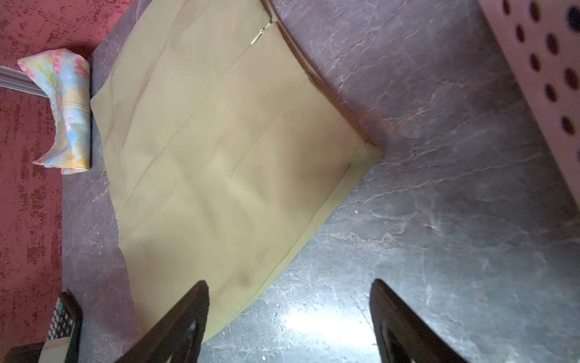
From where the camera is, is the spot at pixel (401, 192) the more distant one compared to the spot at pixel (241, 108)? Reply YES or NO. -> NO
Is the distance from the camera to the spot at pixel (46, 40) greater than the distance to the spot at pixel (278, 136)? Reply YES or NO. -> YES
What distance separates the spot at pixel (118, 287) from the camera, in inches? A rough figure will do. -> around 14 inches
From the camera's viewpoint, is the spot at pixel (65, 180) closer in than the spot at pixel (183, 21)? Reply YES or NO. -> NO
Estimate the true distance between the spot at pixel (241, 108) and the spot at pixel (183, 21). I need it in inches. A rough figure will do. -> around 7 inches
